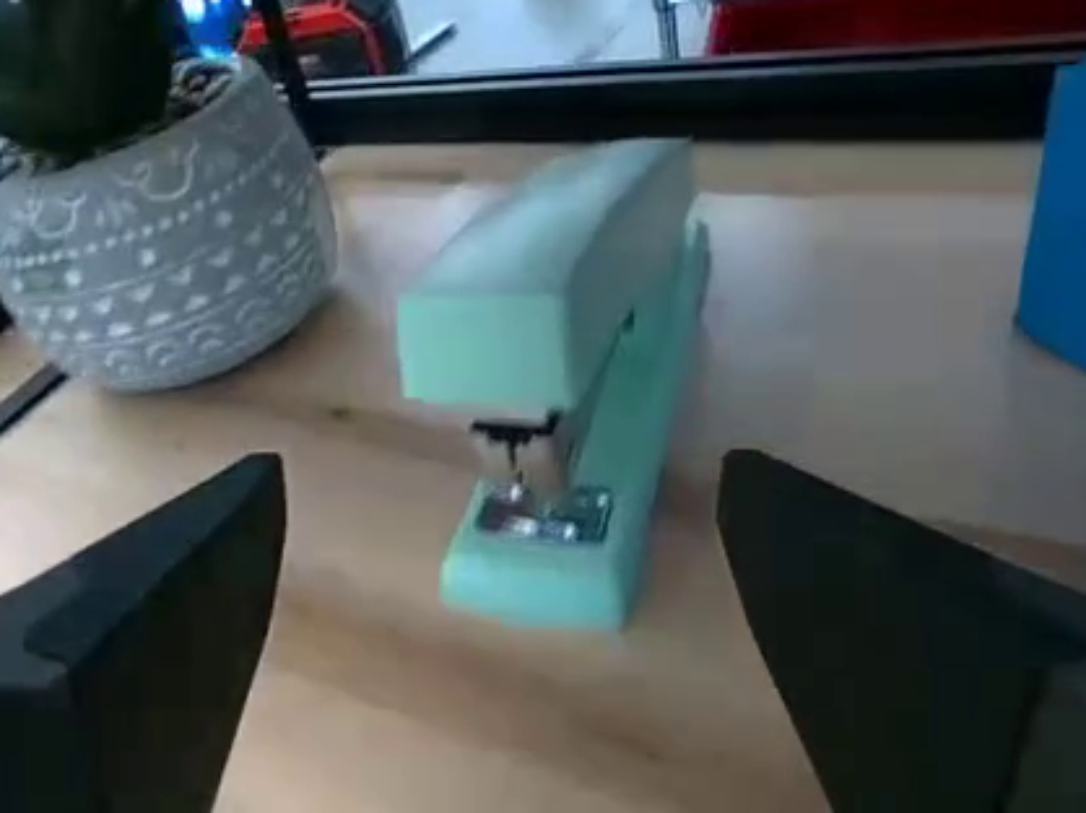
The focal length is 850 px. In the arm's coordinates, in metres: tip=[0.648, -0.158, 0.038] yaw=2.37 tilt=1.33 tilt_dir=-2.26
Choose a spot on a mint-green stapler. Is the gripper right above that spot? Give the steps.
Mint-green stapler: pixel (570, 372)
Going straight down, the gripper lands at: (593, 692)
Gap right in the picture ≈ 0.009 m (as if seen from straight overhead; perspective puts the point's pixel left of the landing spot)
Gap up in the picture ≈ 0.022 m
Picture right, in the arm's axes = (cos(yaw), sin(yaw)) = (cos(2.37), sin(2.37)) = (-0.717, 0.697)
Picture up, in the arm's axes = (-sin(yaw), cos(yaw)) = (-0.697, -0.717)
Move = gap right · picture right + gap up · picture up = 0.009 · (-0.717, 0.697) + 0.022 · (-0.697, -0.717) = (-0.022, -0.010) m
Goal = tip + move = (0.648, -0.158) + (-0.022, -0.010) = (0.626, -0.168) m
Distance to move = √((-0.022)² + (-0.010)²) = 0.024 m
Lined up (within 0.02 m)? 0.024 ≥ 0.02, so no
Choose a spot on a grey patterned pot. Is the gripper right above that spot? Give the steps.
Grey patterned pot: pixel (149, 216)
Going straight down, the gripper lands at: (593, 692)
Gap right in the picture ≈ -0.080 m
Gap up in the picture ≈ 0.104 m
Picture right, in the arm's axes = (cos(yaw), sin(yaw)) = (cos(2.37), sin(2.37)) = (-0.717, 0.697)
Picture up, in the arm's axes = (-sin(yaw), cos(yaw)) = (-0.697, -0.717)
Move = gap right · picture right + gap up · picture up = -0.080 · (-0.717, 0.697) + 0.104 · (-0.697, -0.717) = (-0.015, -0.130) m
Goal = tip + move = (0.648, -0.158) + (-0.015, -0.130) = (0.633, -0.288) m
Distance to move = √((-0.015)² + (-0.130)²) = 0.131 m
Lined up (within 0.02 m)? 0.131 ≥ 0.02, so no
